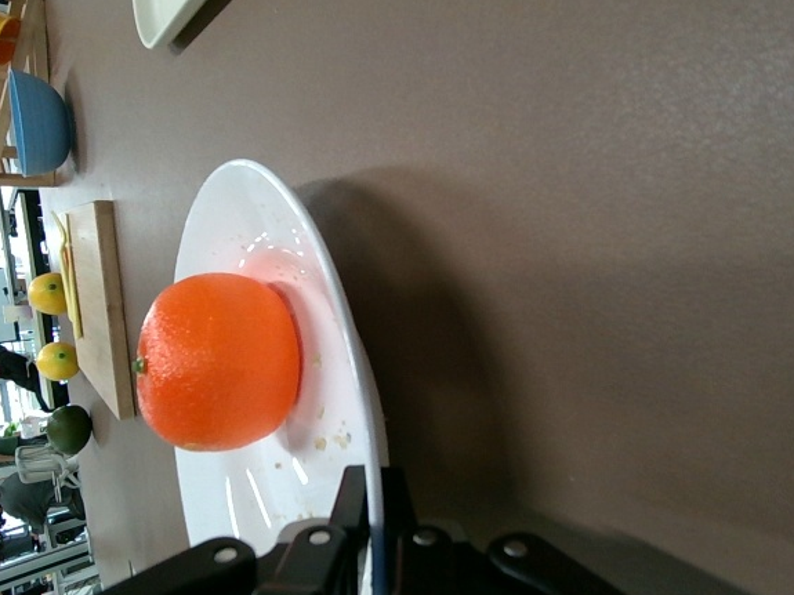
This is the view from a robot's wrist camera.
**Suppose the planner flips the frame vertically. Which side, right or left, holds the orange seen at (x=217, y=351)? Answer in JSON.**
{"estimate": "left"}

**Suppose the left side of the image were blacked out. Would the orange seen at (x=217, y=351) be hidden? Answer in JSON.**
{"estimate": "yes"}

